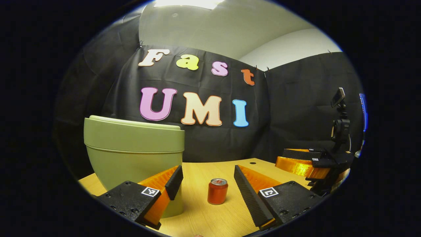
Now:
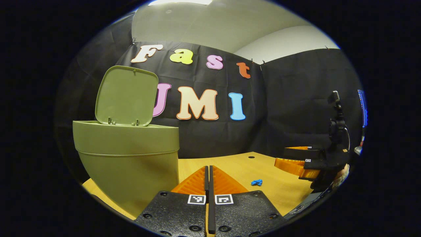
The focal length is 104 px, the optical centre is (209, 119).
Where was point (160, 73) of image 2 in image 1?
[167, 78]
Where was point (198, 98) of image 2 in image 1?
[203, 104]
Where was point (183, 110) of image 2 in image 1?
[187, 115]
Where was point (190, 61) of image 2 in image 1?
[196, 67]
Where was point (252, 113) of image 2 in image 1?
[255, 120]
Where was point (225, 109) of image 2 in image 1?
[228, 116]
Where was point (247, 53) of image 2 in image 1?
[252, 60]
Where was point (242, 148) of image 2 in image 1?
[244, 154]
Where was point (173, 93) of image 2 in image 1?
[178, 99]
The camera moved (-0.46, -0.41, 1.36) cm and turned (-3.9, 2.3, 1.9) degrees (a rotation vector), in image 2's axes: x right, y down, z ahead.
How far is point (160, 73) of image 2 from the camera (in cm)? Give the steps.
In image 1: (167, 78)
Lens distortion: too large to triangulate
Depth ≈ 68.1 cm
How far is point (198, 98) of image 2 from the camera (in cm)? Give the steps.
In image 1: (203, 104)
Lens distortion: small
With the camera's turn undone = (203, 104) rotated by (3.9, -2.3, -1.9) degrees = (198, 97)
Shift in y = 97 - 98 = -1 px, too small to triangulate
Depth ≈ 79.2 cm
